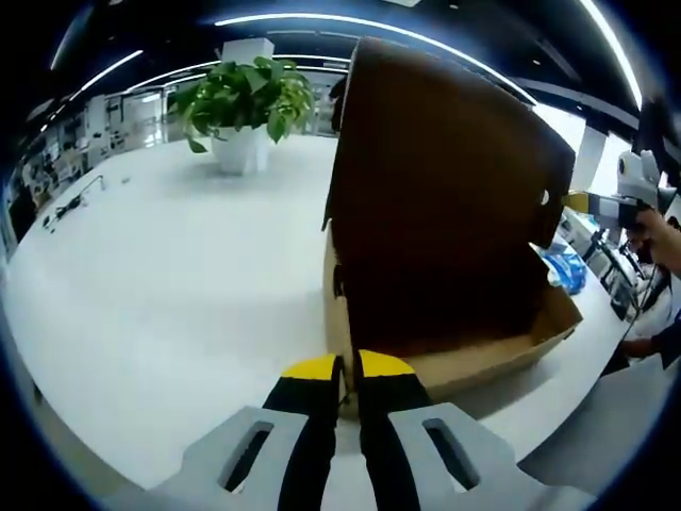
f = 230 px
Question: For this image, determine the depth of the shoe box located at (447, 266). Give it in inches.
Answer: About 10.0 in

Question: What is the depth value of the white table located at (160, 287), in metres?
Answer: About 0.206 m

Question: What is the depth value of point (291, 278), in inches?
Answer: About 10.4 in

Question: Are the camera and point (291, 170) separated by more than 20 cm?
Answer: Yes

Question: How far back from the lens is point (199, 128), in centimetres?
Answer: About 38.7 cm

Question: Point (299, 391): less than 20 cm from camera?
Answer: Yes

